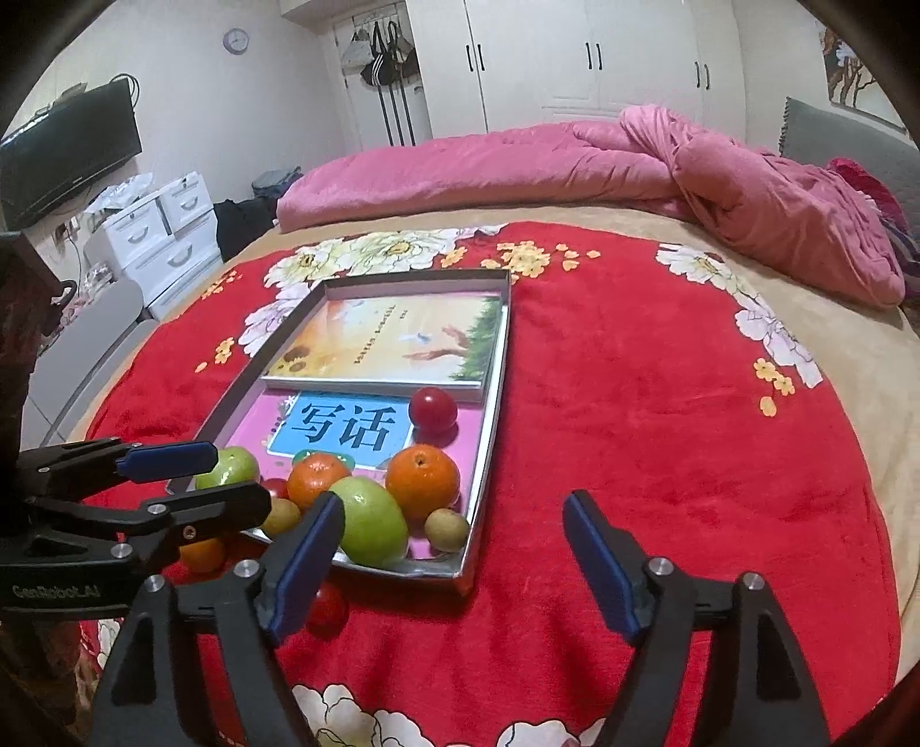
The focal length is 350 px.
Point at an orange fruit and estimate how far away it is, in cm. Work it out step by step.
Position in the image: (423, 478)
Edges: (403, 450), (441, 507)
Span in pixels = √((441 − 403)² + (507 − 450)²) = 69 px
True span ≈ 3.6 cm
Distance from the camera = focal length × true span ÷ span in pixels = 350 × 3.6 ÷ 69 = 18.3 cm
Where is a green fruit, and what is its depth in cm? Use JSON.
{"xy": [375, 541], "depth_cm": 15.6}
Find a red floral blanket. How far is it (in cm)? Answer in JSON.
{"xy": [656, 385], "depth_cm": 23.6}
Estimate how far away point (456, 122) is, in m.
1.958
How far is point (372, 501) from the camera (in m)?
0.162
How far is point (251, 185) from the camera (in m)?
1.729
